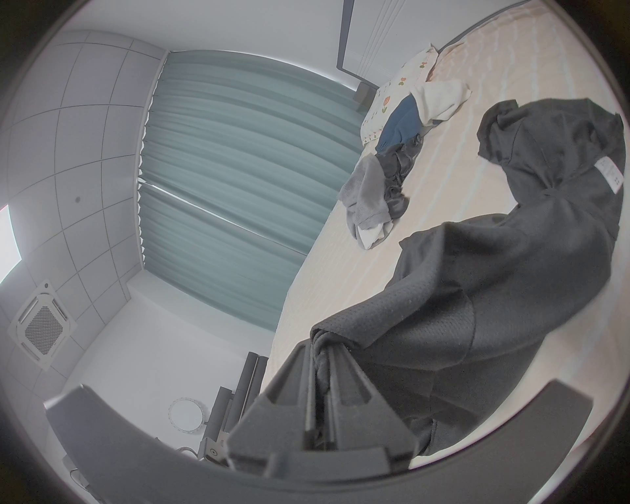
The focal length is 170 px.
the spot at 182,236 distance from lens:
1.92 meters
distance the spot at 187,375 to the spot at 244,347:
0.98 meters
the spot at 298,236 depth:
1.84 meters
